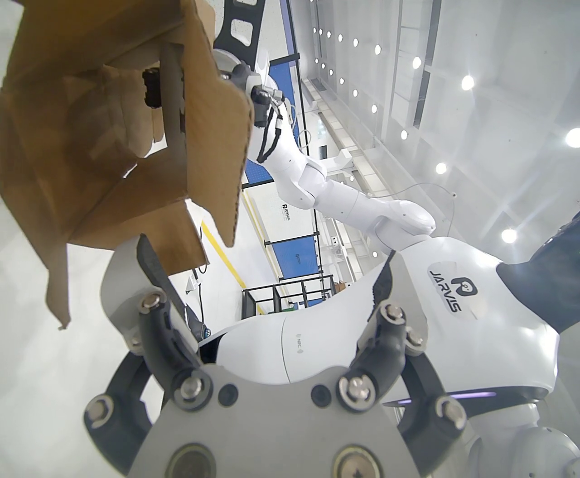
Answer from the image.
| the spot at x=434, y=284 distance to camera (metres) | 0.33 |
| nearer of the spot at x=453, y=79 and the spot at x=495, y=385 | spot at x=495, y=385 |
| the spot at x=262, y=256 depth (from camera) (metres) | 3.95 |
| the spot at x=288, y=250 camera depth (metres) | 4.15 |
